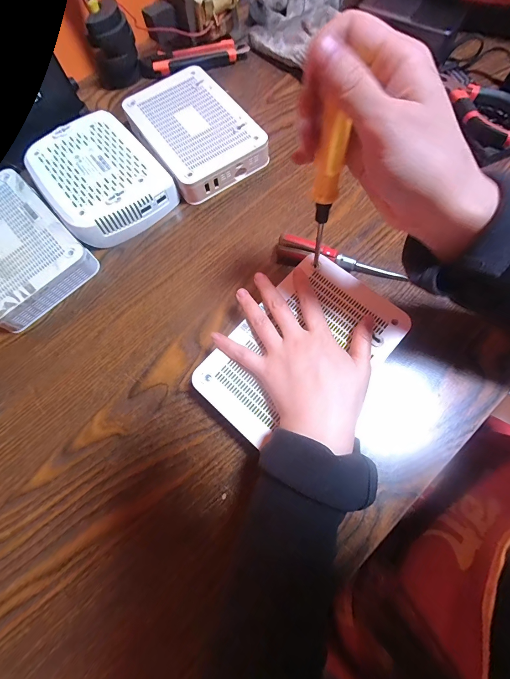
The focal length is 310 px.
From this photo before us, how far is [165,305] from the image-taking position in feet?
1.081

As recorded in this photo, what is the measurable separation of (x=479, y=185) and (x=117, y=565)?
363 millimetres

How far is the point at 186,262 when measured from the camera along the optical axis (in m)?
0.345

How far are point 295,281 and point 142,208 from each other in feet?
0.648

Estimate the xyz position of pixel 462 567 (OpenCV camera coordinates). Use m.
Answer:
(0.151, 0.166, 0.223)

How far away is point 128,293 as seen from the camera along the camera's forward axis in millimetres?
336

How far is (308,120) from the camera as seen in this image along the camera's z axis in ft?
0.572

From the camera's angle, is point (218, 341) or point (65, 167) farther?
point (65, 167)

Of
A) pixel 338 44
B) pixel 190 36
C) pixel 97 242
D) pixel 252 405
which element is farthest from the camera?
pixel 190 36

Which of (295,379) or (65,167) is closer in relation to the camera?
(295,379)

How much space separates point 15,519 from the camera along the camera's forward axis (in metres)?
0.264

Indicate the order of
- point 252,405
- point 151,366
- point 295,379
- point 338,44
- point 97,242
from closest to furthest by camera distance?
point 338,44 → point 295,379 → point 252,405 → point 151,366 → point 97,242

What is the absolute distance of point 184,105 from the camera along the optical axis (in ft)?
1.247

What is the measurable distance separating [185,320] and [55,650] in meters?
0.279

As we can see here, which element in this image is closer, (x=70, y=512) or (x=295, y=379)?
(x=295, y=379)

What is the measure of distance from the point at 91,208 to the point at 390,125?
306mm

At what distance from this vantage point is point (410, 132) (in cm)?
14.8

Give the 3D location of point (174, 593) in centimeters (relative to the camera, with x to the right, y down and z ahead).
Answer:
(-6.3, 19.9, 23.9)

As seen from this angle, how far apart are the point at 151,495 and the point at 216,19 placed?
60.0 cm

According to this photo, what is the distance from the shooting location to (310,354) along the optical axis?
243 mm

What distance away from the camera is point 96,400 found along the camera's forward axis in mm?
298

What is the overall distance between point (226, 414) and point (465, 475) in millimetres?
273

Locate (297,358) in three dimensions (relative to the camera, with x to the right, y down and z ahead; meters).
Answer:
(0.034, 0.015, 0.244)
